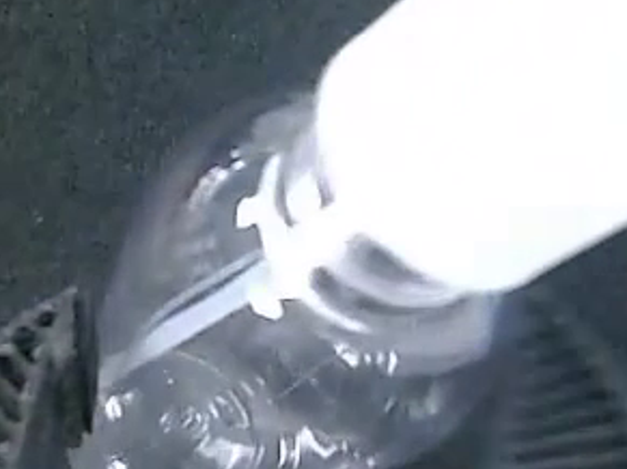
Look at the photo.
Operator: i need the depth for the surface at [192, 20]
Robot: 20 cm
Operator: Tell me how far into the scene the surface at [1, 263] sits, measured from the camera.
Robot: 17 cm
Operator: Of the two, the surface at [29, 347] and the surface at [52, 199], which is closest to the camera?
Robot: the surface at [29, 347]
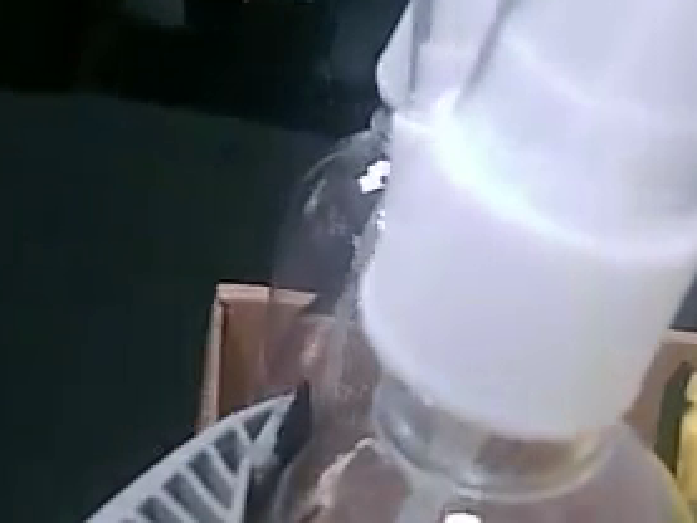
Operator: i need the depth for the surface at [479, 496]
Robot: 10 cm
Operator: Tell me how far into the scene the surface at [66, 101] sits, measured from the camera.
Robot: 41 cm
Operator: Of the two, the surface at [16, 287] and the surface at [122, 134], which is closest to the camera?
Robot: the surface at [16, 287]
